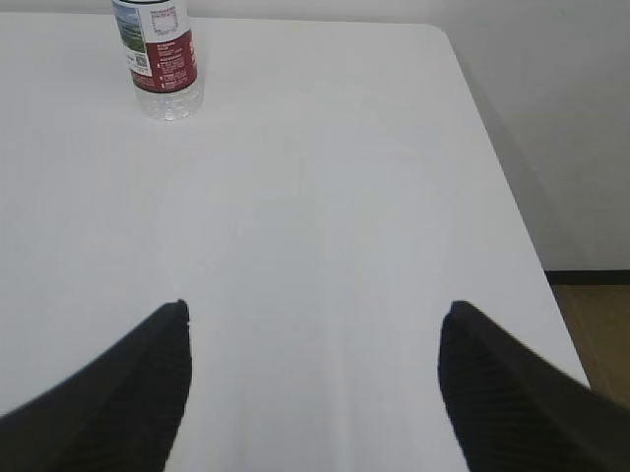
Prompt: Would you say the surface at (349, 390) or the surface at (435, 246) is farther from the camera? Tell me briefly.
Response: The surface at (435, 246) is more distant.

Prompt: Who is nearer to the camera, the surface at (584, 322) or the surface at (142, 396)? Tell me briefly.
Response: I'd say the surface at (142, 396).

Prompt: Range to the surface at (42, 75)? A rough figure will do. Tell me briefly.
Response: About 51 cm from the camera.

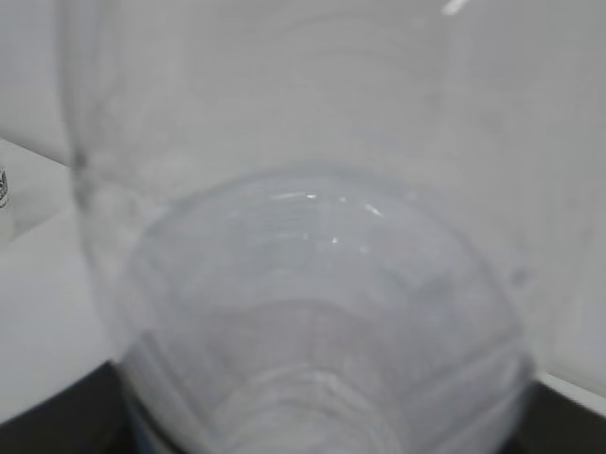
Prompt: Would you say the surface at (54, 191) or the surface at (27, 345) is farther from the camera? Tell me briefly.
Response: The surface at (54, 191) is more distant.

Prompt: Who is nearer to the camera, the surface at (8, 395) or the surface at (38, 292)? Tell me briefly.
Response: I'd say the surface at (8, 395).

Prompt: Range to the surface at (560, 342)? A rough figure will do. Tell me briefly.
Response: About 37 cm from the camera.

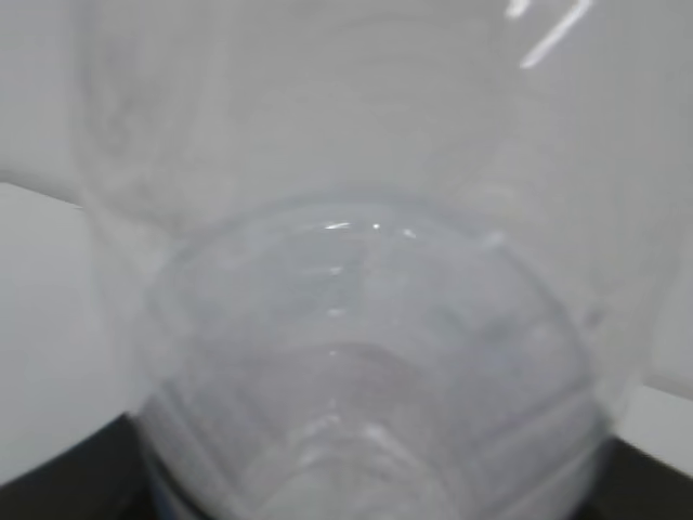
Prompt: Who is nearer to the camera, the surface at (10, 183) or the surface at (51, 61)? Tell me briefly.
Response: I'd say the surface at (51, 61).

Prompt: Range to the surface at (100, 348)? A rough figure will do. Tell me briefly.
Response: About 35 cm from the camera.

